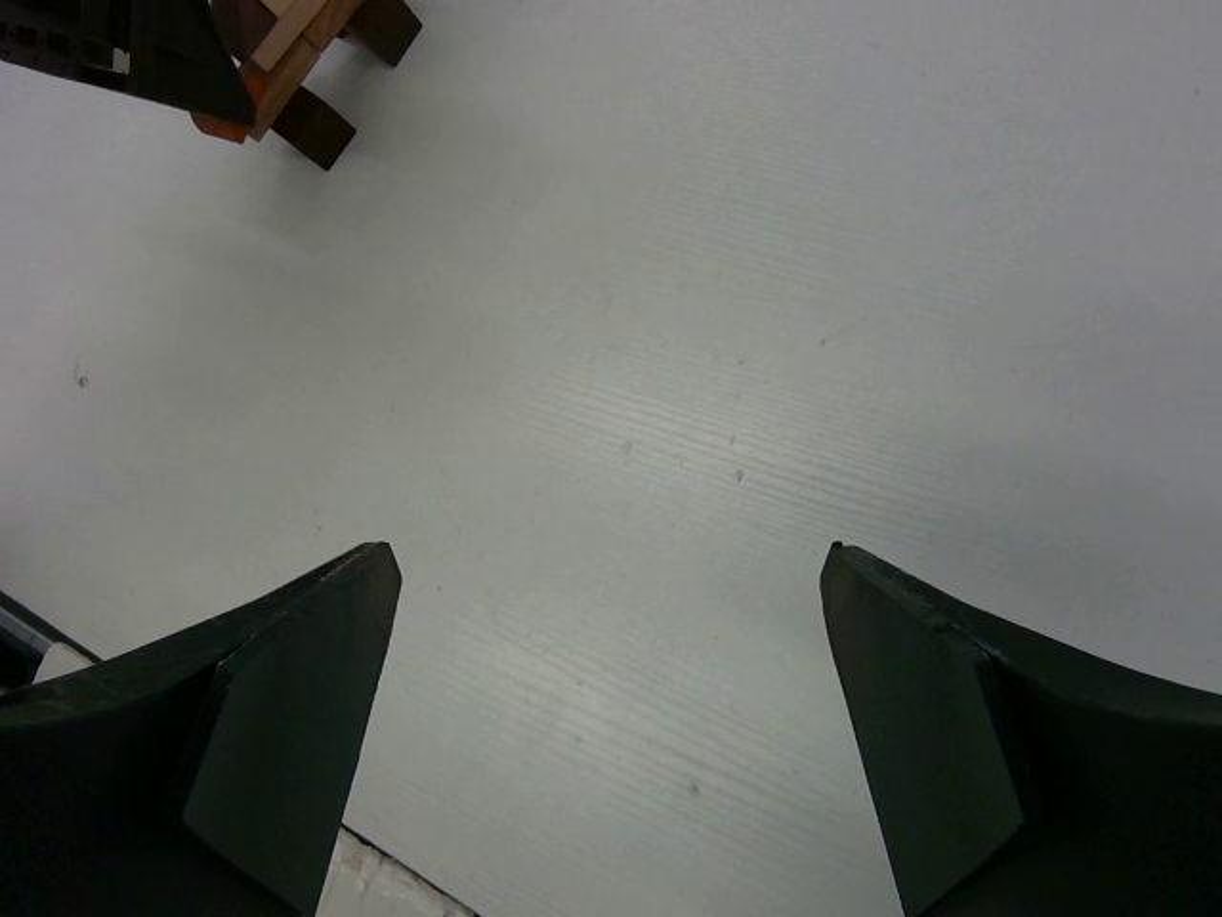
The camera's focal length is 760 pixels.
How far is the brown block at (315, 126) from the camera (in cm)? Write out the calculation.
Physical size ≈ 2.9 cm
Edge pixels: (298, 150), (330, 107)
Apparent size = √((330 - 298)² + (150 - 107)²) = 54 px
Distance = focal length · physical size / apparent size = 760 · 2.9 / 54 = 40.8 cm
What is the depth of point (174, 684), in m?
0.08
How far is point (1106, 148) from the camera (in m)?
0.30
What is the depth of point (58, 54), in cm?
30.5
